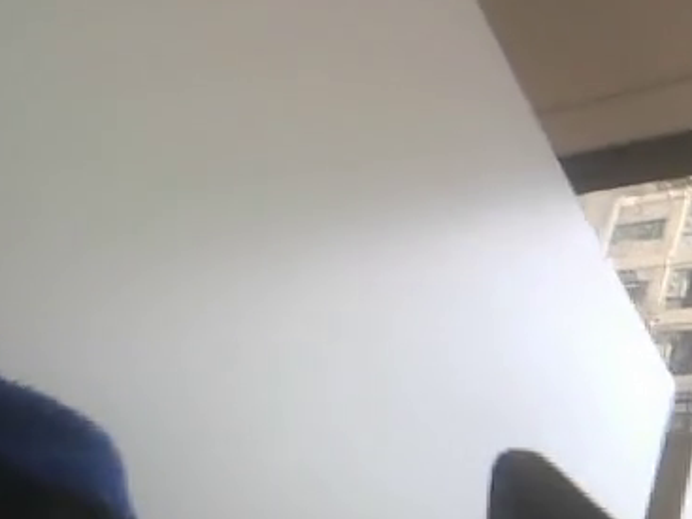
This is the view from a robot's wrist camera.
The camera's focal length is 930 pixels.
Q1. hey which is further back, the point at (8,163) or the point at (300,419)
A1. point at (300,419)

Q2. What's the 3D distance the point at (312,127) to the point at (549,514) in metres? Just the number.
A2. 0.276

Q3. Could you estimate how far the point at (312,127) is from the camera in metres? Just the number.
A3. 0.361

Q4. Is it the point at (566,387) or the point at (325,0) that's farther from the camera?
A4. point at (566,387)

